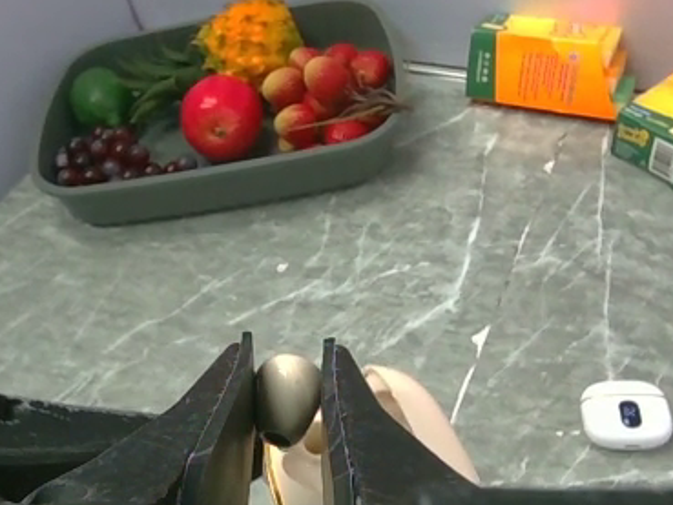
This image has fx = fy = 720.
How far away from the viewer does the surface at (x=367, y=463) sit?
84 mm
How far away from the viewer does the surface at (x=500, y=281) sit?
567 mm
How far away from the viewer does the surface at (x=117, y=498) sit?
71 mm
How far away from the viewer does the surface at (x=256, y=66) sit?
699 mm
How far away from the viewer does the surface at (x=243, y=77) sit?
702 mm
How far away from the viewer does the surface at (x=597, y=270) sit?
561 mm
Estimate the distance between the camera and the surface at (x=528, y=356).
518 mm
